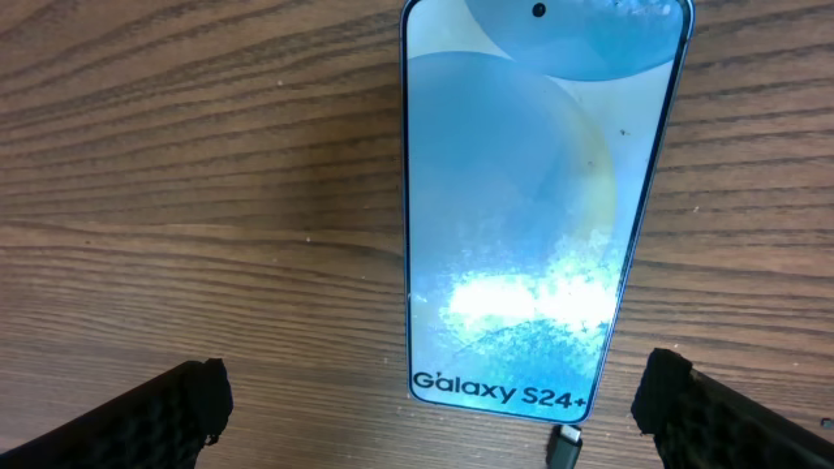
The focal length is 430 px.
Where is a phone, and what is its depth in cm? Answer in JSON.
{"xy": [540, 78], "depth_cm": 11.6}
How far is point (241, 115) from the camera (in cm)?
14.7
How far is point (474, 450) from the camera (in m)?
0.205
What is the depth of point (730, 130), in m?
0.122
